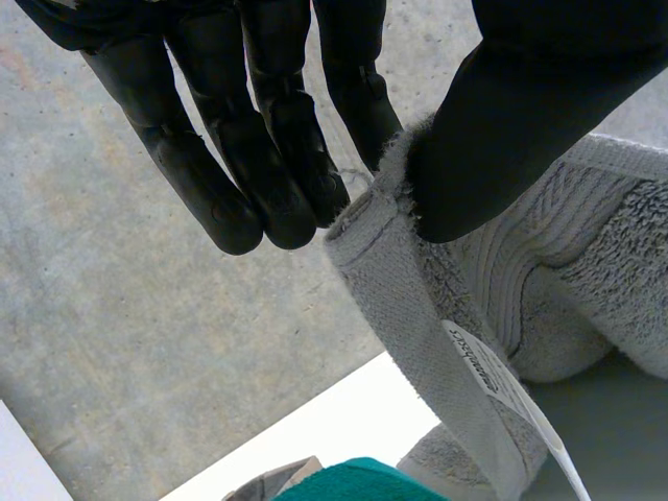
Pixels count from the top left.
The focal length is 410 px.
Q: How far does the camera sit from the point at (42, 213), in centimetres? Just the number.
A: 52.0
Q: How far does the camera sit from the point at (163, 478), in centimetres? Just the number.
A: 56.8
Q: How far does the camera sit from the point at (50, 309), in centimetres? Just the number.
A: 52.7
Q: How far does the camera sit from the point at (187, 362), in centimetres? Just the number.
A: 57.4
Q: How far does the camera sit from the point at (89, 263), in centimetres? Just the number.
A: 53.7
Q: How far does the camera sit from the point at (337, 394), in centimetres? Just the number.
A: 59.5
